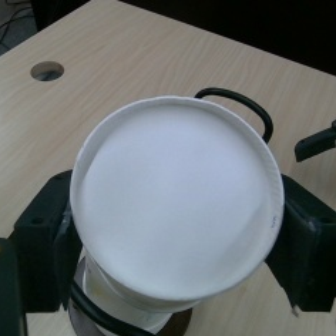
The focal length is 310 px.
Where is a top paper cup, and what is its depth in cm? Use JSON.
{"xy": [175, 194], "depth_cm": 7.9}
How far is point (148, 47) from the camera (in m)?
0.506
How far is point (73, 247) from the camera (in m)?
0.082
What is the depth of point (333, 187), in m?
0.355
